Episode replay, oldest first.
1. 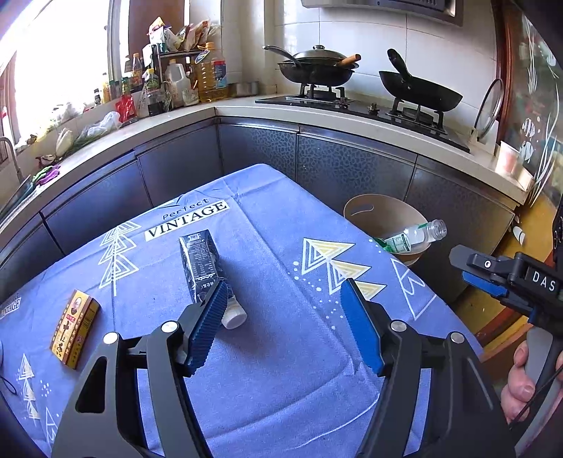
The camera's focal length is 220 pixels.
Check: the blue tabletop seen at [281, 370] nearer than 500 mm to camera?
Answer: Yep.
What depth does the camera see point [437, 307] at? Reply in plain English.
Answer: Estimated at 237 mm.
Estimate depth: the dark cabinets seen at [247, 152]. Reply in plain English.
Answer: Close to 818 mm.
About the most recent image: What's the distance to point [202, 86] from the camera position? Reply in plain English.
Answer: That's 861 mm.
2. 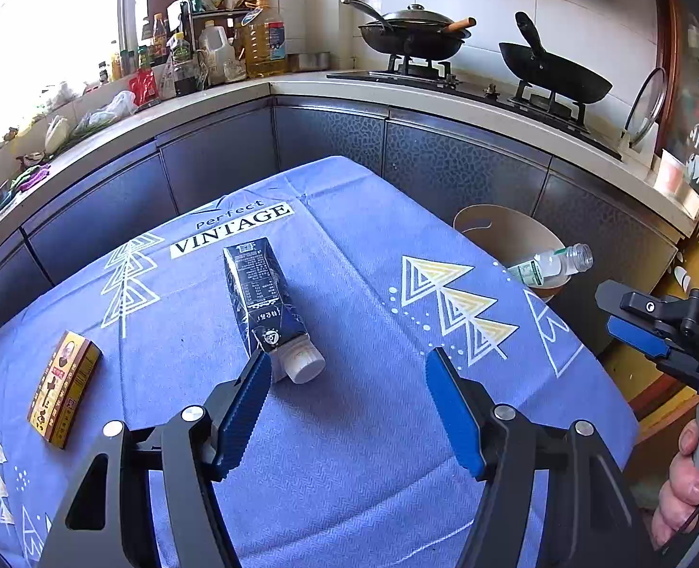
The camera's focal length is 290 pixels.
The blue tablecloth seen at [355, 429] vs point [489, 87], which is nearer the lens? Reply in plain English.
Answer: The blue tablecloth seen at [355, 429] is in front.
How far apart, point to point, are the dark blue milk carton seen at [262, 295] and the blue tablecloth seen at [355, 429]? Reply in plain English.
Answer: Somewhere around 122 mm.
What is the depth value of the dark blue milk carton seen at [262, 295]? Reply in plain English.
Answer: About 216 mm.
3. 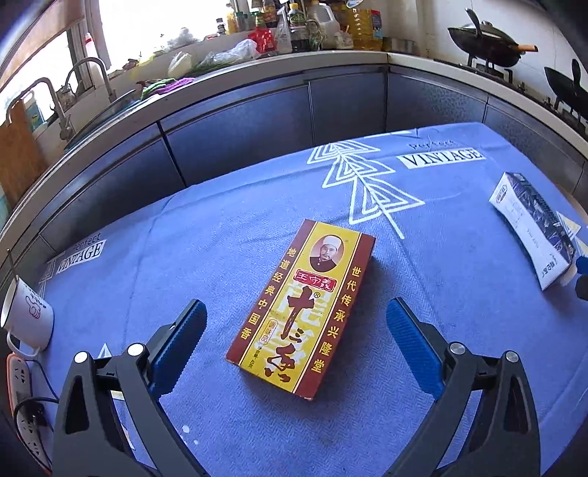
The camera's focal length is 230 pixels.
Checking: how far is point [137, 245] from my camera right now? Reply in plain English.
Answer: Roughly 239 mm.
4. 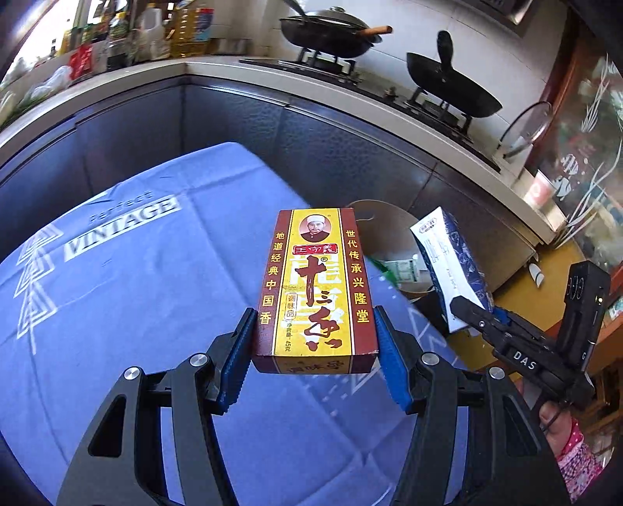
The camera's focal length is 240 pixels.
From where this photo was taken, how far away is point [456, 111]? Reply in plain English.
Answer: I'd say 566 mm.
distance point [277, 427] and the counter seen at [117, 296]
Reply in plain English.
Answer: Straight line: 193 mm.
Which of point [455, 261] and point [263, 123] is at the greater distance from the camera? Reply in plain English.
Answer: Point [263, 123].
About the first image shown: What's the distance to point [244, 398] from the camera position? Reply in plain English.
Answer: I'd say 175 mm.
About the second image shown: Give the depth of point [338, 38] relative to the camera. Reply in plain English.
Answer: I'd say 879 mm.
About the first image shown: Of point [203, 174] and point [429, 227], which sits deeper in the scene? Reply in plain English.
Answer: I think point [203, 174].
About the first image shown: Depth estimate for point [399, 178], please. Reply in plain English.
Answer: I'd estimate 549 mm.
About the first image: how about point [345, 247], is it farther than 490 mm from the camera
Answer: Nope.
